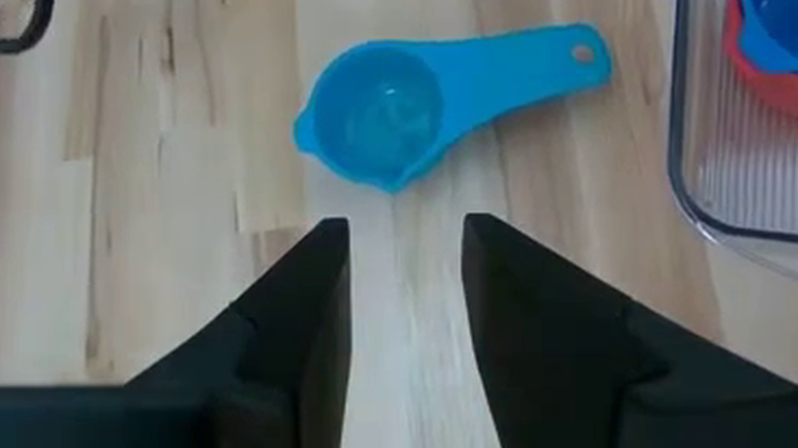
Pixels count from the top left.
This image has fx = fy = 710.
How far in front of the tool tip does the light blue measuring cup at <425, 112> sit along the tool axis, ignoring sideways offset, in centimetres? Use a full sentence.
Moving straight along its axis, the tool tip reaches the level of the light blue measuring cup at <425, 112> after 20.7 centimetres.
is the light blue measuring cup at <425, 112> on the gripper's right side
yep
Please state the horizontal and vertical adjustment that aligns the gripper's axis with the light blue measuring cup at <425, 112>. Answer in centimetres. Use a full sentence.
Aligning the claw with the light blue measuring cup at <425, 112> in gripper coordinates takes 2.8 centimetres right and 4.9 centimetres down.
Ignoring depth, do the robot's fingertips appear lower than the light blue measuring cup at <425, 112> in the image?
Yep.
